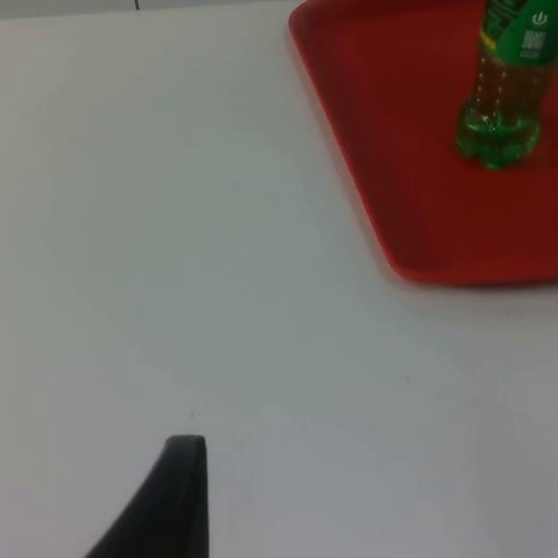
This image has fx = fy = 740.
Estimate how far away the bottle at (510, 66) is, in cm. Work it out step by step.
Actual size ≈ 4.8 cm
Edge pixels: (478, 59), (551, 76)
Size in pixels = √((551 − 478)² + (76 − 59)²) = 75 px
Depth = focal length × actual size ÷ size in pixels = 740 × 4.8 ÷ 75 = 47.4 cm
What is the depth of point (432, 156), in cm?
57.4
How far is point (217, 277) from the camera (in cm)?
50.9
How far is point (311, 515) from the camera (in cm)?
39.9
